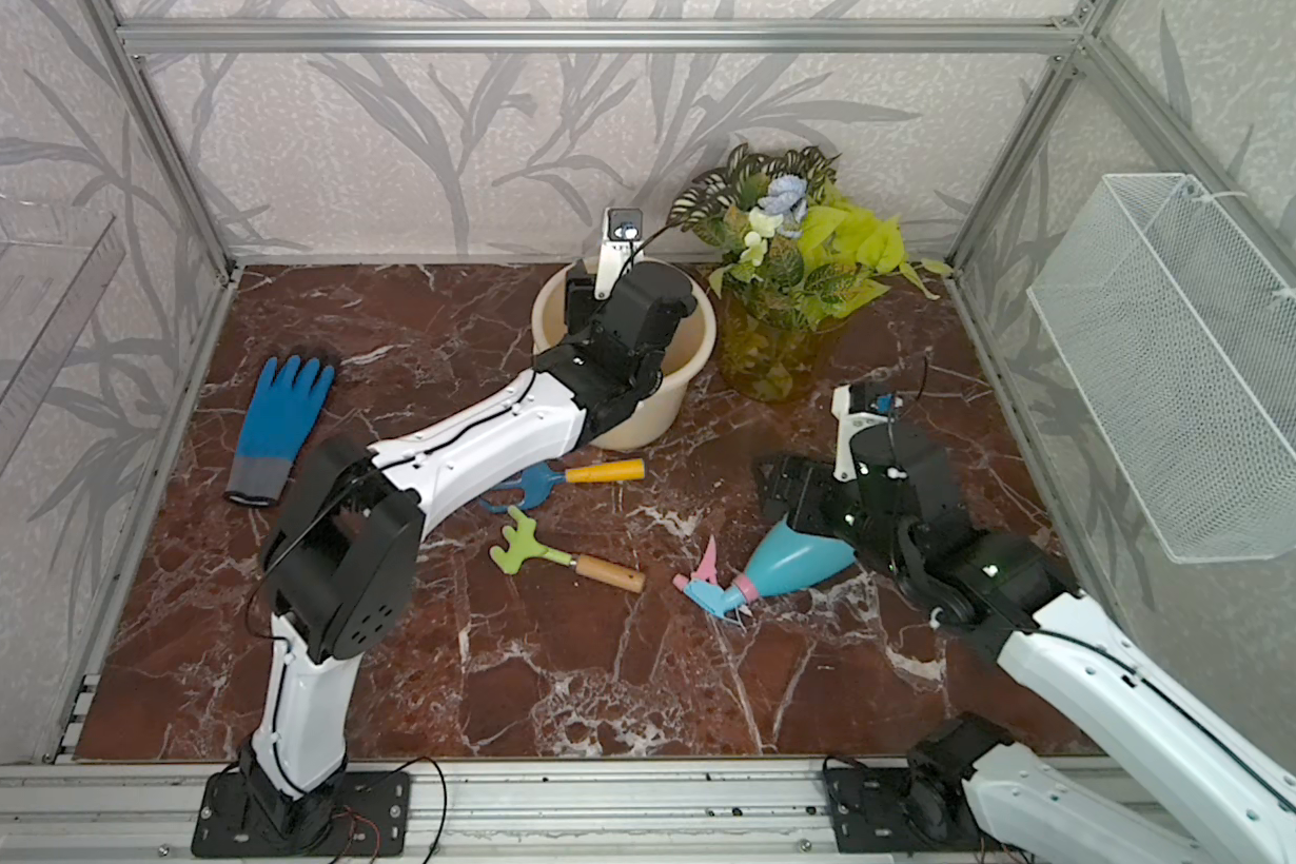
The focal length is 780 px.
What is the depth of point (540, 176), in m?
1.159
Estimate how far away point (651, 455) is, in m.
1.010
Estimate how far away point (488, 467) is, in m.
0.561
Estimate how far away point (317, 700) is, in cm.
57.2
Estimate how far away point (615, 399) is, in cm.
65.5
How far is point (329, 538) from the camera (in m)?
0.534
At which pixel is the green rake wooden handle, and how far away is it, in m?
(523, 543), 0.929 m
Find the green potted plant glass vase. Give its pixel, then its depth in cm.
(797, 257), 93.8 cm
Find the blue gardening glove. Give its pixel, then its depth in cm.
(282, 408), 104.5 cm
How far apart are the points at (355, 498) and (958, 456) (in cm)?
81.2
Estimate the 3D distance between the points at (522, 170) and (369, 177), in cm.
22.9
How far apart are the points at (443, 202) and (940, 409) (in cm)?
77.4
